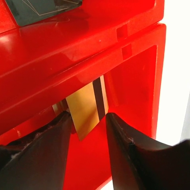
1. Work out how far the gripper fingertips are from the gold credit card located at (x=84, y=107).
Close to 1.3 centimetres.
